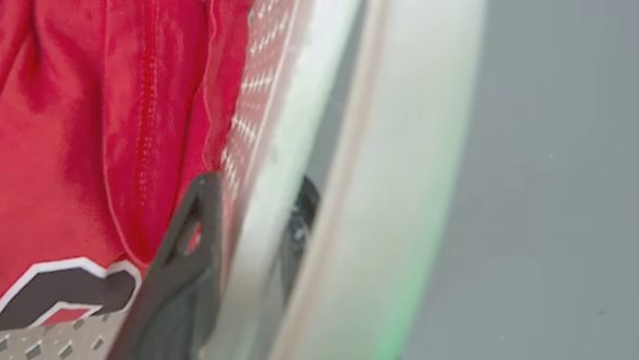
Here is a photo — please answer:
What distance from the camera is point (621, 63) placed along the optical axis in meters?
0.304

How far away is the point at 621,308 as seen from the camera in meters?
0.301

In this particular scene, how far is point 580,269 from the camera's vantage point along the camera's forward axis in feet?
0.975

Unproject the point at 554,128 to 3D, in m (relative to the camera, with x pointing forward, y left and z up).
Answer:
(0.294, -0.121, 0.028)

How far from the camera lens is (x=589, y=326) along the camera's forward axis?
0.297m

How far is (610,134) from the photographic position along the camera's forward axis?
30.2 cm

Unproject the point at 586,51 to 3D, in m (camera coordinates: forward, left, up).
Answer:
(0.298, -0.140, 0.068)

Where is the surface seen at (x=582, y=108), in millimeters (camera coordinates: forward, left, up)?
(298, -137, 38)

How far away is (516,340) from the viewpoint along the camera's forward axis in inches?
11.41

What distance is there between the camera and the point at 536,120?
29.1 cm

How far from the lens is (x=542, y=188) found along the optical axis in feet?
0.962

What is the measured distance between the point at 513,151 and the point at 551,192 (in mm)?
31

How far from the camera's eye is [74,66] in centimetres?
15.9
